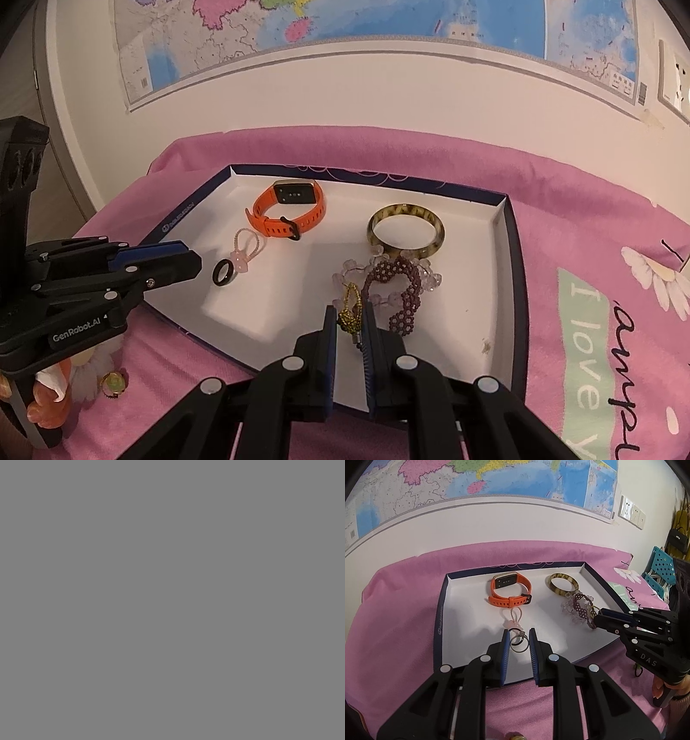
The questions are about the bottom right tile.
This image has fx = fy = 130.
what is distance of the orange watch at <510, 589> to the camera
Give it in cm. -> approximately 22.7 cm
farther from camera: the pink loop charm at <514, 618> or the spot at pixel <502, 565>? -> the spot at pixel <502, 565>
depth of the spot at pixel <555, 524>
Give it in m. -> approximately 0.295 m
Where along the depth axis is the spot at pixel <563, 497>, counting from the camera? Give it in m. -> approximately 0.241 m
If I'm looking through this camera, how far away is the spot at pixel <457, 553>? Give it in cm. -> approximately 25.8 cm
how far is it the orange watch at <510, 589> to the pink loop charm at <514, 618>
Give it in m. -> approximately 0.061 m
